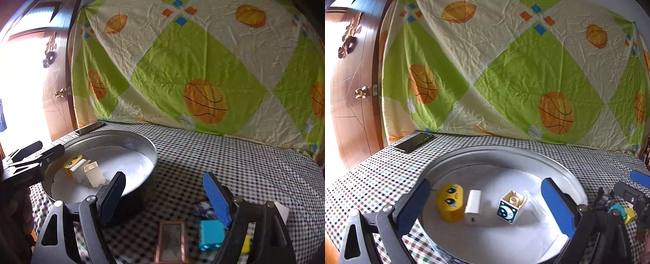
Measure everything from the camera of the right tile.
Quick one: depth of the basin seen at <560, 166>? Report lengths in millimetres. No need to be exact.
237 millimeters
Give me the range from the camera to the spot at pixel <515, 180>. Report lengths in millimetres. No need to be exact.
281 millimeters
How far into the scene is the spot at pixel <368, 165>, counting from the camera? Report lengths in millimetres. No need to be exact.
271 millimeters
If I'm looking through this camera, how far away is the spot at pixel <533, 63>? Report lengths in millimetres. No need to be exact.
400 millimeters
Calculate the distance from the basin seen at <560, 166> to the spot at pixel <540, 83>. Report lengths in millimetres. No need to be exact.
298 millimeters
